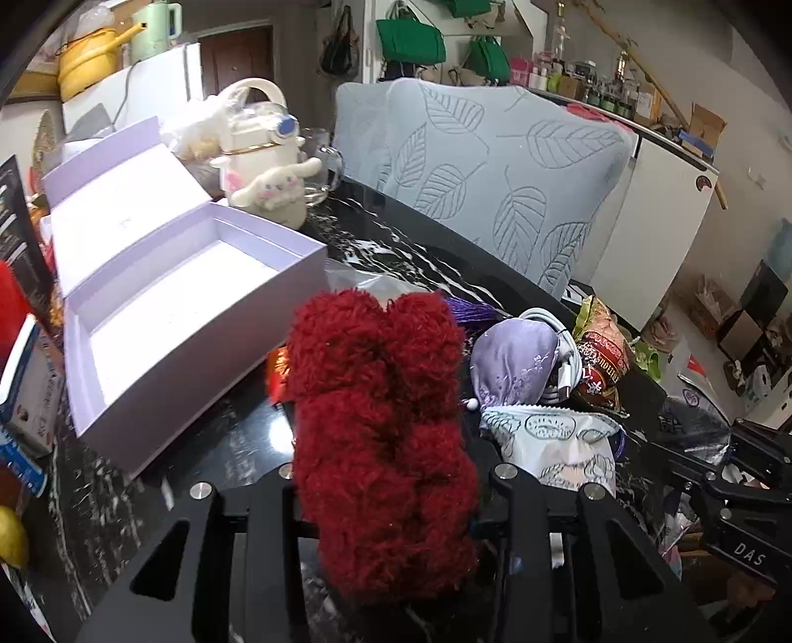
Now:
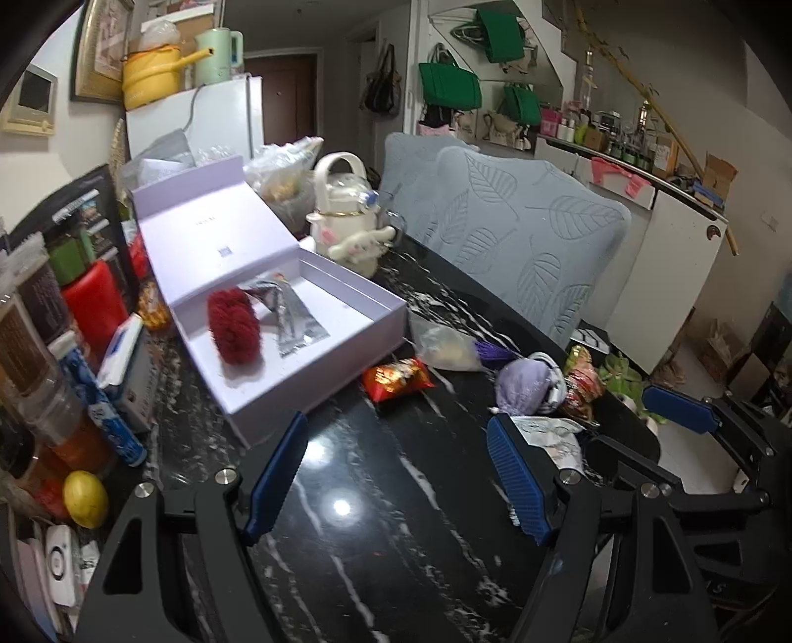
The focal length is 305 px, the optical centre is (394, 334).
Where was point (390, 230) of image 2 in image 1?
[314, 162]
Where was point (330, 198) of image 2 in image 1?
[234, 131]
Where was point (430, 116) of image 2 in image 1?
[391, 73]
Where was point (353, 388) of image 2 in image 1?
[256, 383]
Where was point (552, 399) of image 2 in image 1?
[563, 382]
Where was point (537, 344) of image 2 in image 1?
[527, 298]
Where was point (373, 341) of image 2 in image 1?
[279, 304]
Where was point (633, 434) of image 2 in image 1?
[665, 419]
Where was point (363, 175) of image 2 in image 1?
[282, 104]
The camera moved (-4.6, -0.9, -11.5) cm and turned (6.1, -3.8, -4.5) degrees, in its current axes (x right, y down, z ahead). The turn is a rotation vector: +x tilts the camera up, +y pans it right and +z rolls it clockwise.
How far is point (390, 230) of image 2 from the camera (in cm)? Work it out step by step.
Match in image 1: (314, 162)
Lens distortion: too large to triangulate
Depth ~ 41.2 cm
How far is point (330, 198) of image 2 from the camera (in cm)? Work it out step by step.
Match in image 1: (234, 131)
Lens distortion: too large to triangulate
Depth ~ 37.1 cm
